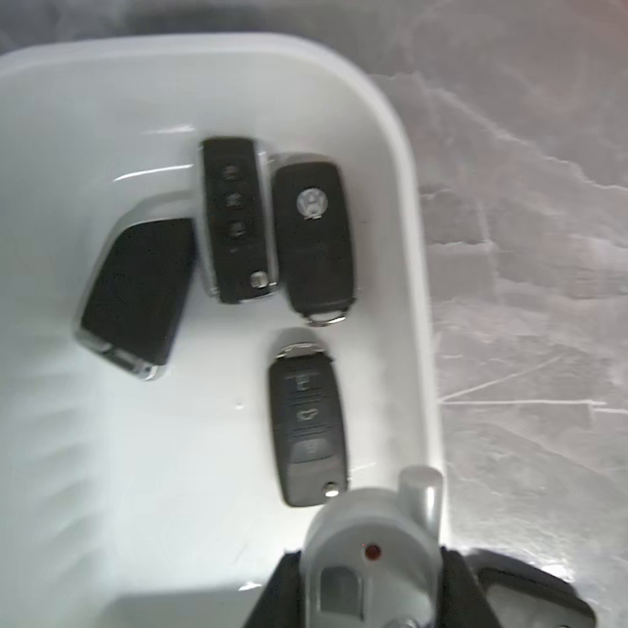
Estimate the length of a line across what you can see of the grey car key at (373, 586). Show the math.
Physical size ~ 2.5 cm
Opposite edges: (302, 585), (441, 587)
Size in the image = sqrt((441 - 302)**2 + (587 - 585)**2) = 139 px
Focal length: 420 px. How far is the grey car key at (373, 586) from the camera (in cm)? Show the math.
Depth = focal length * physical size / size in the image = 420 * 2.5 / 139 = 7.6 cm
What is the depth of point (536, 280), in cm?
22.2
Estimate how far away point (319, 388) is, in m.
0.186
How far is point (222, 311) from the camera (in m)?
0.204
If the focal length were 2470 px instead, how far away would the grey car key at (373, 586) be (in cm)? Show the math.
Depth = focal length * physical size / size in the image = 2470 * 2.5 / 139 = 44.4 cm
